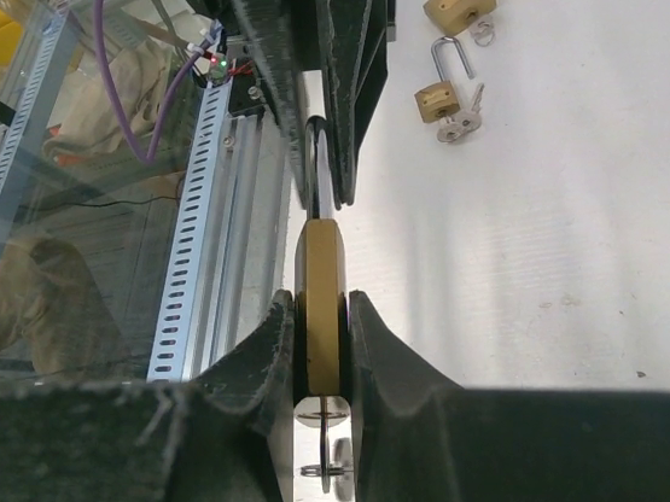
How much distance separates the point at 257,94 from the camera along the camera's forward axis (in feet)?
1.520

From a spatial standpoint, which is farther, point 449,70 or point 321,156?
point 449,70

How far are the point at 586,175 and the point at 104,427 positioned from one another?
0.336 meters

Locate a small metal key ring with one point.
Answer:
(312,472)

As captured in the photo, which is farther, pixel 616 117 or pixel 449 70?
pixel 449 70

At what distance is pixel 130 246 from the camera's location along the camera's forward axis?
0.534m

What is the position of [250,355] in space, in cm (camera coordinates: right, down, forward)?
(-1.7, 2.1, 9.3)

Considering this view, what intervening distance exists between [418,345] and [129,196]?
1.418 ft

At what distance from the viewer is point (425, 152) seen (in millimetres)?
367

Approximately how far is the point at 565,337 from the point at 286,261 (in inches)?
8.24

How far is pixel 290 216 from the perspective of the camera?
0.401m

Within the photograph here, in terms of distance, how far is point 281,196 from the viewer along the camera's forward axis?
41.4 cm

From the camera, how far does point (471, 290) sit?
311 millimetres

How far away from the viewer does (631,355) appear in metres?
0.260

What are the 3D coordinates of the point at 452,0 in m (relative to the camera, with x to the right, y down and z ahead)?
(0.098, -0.211, 0.391)

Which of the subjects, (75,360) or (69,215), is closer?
(75,360)

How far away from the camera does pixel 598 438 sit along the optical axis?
0.032 metres

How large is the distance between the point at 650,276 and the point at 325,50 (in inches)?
9.03
